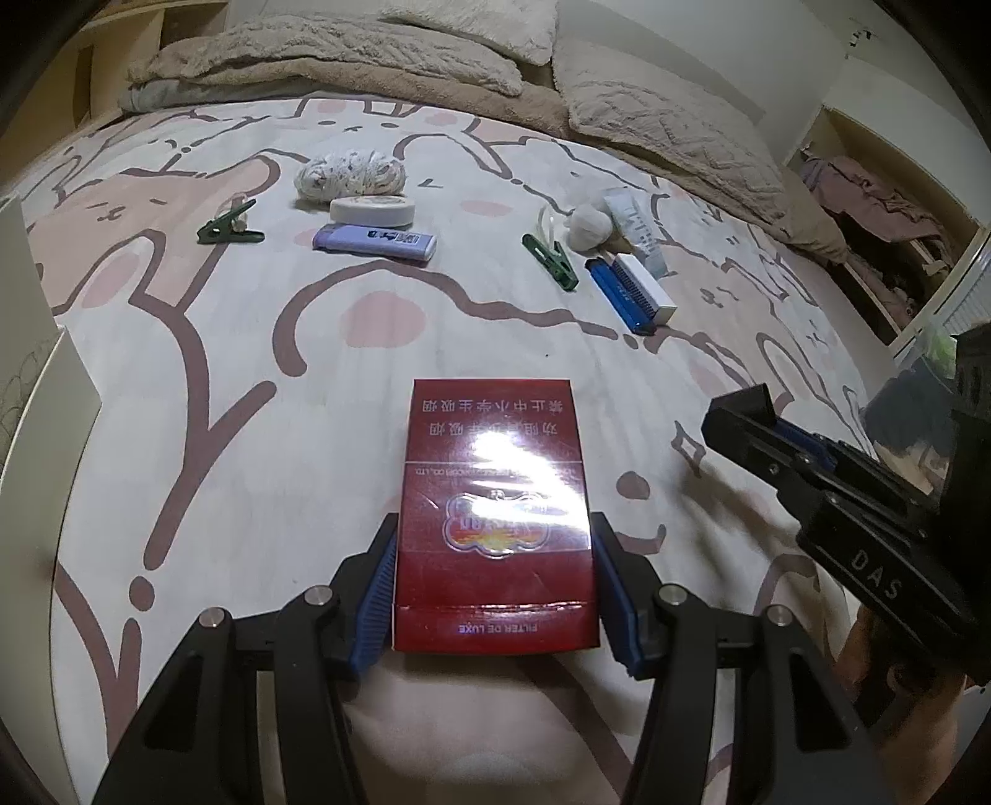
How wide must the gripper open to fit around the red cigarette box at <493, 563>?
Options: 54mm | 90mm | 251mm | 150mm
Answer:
54mm
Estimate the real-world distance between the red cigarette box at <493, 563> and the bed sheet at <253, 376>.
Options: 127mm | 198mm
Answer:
127mm
